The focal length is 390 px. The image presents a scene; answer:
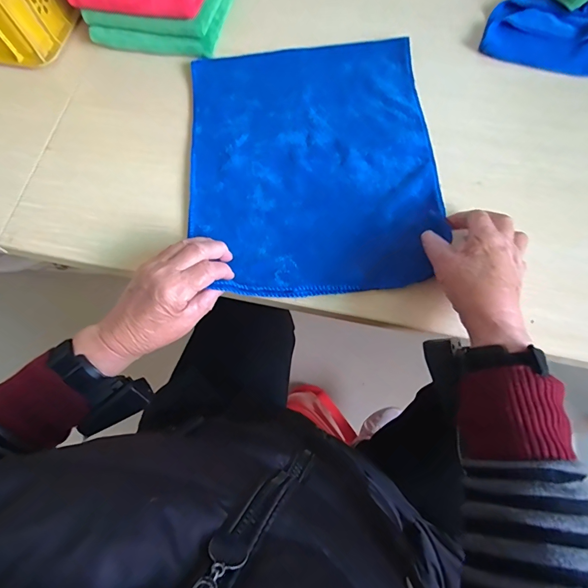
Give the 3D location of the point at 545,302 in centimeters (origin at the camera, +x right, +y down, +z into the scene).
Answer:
(24.8, 0.8, 38.2)

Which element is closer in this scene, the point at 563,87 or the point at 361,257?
the point at 361,257

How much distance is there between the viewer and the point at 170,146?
477 mm

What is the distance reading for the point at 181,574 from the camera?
146 millimetres

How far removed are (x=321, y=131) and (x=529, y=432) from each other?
37.1cm

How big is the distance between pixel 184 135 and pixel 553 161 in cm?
43.2

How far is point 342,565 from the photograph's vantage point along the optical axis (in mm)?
178

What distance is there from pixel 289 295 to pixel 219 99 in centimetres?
27.4

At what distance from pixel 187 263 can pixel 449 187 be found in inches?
11.54

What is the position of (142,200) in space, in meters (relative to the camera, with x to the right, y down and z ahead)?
(-0.179, -0.110, 0.457)

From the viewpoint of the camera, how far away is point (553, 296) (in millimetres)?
384

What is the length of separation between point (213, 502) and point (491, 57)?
0.583m

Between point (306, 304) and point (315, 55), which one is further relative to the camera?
point (315, 55)

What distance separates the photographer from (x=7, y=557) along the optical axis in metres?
0.137

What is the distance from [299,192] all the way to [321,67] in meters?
0.188

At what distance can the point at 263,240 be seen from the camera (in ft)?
1.365

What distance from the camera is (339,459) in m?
0.392

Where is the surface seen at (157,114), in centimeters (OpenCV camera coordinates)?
(-17.2, -22.7, 49.2)

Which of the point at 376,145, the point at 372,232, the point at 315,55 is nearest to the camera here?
the point at 372,232

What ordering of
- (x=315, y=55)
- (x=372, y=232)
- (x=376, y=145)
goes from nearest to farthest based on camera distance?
(x=372, y=232)
(x=376, y=145)
(x=315, y=55)

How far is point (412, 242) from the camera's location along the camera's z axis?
0.394 meters

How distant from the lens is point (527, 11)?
0.502 meters

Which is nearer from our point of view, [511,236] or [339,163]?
[511,236]
